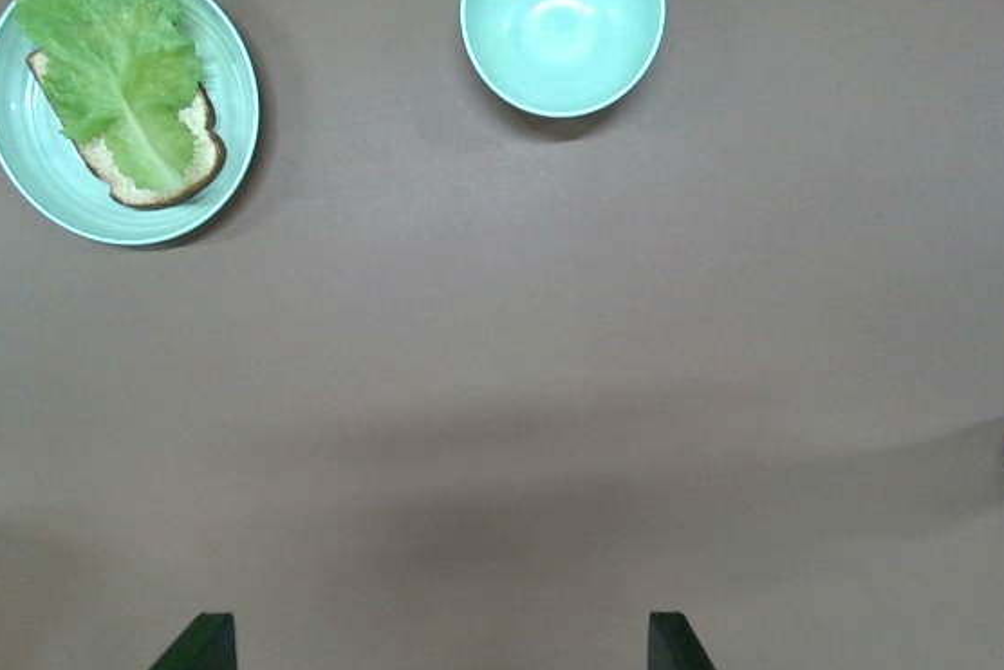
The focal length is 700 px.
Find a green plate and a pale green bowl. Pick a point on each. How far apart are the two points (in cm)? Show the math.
Green plate: at (38, 158), depth: about 51.5 cm
Pale green bowl: at (564, 2), depth: about 49.3 cm
Gap in the image plane: about 40.1 cm
Depth gap = 51.5 - 49.3 = 2.2 cm
Distance = sqrt(gap in the image plane^2 + depth gap^2) = sqrt(40.1^2 + 2.2^2) = 40.2 cm
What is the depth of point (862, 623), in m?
0.574
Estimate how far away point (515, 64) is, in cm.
49.8
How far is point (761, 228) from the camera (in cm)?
52.7
